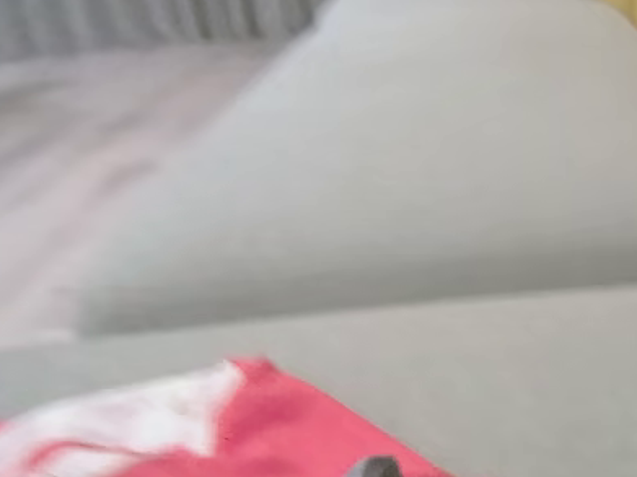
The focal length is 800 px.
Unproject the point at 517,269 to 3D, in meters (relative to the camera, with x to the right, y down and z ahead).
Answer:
(0.134, 0.018, 0.555)

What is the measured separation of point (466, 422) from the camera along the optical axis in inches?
11.87

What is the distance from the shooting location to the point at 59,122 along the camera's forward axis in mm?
2784

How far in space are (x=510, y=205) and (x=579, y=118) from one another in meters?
0.191

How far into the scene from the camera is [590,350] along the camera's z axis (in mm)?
338

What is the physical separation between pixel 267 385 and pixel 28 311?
49.52 inches

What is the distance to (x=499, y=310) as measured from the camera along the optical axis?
0.392 m

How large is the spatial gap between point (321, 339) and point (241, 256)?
228 millimetres

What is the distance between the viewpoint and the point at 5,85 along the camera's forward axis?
11.318 ft

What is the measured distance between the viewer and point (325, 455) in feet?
0.867

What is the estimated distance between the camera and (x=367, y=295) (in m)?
0.577

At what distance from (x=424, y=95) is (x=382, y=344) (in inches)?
20.12

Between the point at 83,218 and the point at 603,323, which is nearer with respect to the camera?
the point at 603,323

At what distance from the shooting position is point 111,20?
3.889m

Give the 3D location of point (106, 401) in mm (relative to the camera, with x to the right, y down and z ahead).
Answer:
(-77, 61, 323)

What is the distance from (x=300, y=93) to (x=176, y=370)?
1.942 ft

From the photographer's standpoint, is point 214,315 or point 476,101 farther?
point 476,101

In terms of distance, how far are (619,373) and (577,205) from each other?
279 millimetres

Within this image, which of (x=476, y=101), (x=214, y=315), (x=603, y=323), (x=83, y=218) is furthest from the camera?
(x=83, y=218)

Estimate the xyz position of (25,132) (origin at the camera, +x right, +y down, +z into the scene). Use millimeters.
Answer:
(-803, -277, 2714)

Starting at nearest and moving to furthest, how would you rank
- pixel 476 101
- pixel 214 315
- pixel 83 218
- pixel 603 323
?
pixel 603 323, pixel 214 315, pixel 476 101, pixel 83 218

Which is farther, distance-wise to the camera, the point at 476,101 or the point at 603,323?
the point at 476,101

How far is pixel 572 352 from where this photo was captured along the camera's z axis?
33.8 cm
